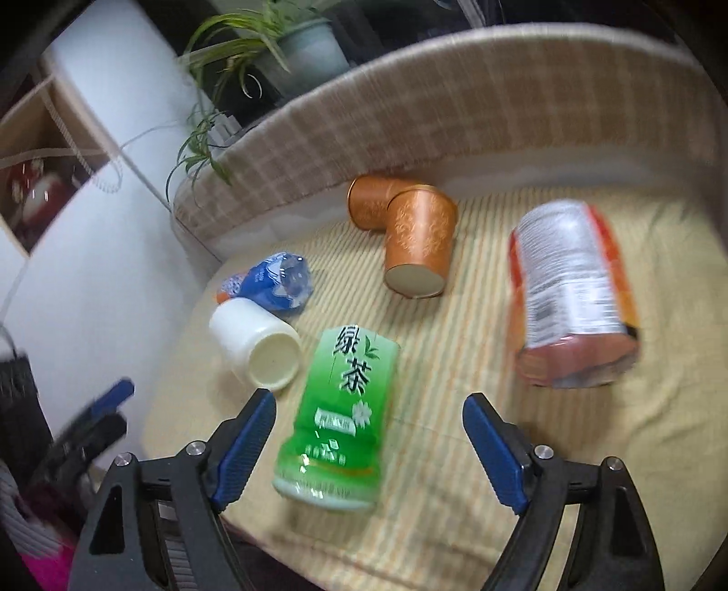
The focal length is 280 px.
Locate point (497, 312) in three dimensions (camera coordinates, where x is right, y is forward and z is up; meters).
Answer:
(0.103, 0.205, 0.001)

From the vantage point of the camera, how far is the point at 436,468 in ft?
0.526

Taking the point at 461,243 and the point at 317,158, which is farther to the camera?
the point at 317,158

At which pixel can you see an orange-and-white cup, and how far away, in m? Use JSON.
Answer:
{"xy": [422, 235], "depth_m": 0.218}

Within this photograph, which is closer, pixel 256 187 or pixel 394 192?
pixel 394 192

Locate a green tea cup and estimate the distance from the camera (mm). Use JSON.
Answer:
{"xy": [341, 409], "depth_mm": 158}

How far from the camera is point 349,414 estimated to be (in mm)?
158

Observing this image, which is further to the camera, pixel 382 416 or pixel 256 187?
pixel 256 187

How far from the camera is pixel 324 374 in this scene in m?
0.170

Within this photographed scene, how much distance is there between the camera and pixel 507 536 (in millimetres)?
111

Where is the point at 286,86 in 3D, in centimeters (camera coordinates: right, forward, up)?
(-12.4, 31.2, 35.0)

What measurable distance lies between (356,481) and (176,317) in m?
0.578

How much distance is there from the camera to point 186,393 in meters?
0.349

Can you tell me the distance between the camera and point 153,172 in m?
0.435

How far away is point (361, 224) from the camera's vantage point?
0.321m

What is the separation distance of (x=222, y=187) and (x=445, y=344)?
0.435 m

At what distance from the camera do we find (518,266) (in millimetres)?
150

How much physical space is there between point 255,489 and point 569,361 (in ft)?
0.858

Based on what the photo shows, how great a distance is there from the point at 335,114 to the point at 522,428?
0.349 meters
